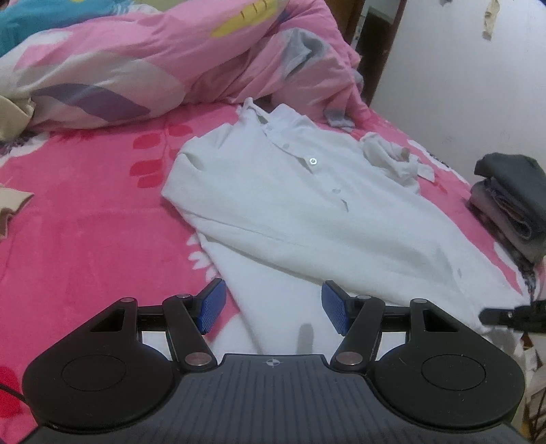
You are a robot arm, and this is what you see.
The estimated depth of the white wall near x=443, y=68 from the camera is 44.9 in.
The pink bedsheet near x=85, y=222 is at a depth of 7.8 in.
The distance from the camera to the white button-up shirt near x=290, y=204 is 11.3 in.
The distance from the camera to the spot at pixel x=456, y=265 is 10.5 in.
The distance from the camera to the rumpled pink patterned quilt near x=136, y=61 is 11.1 in.
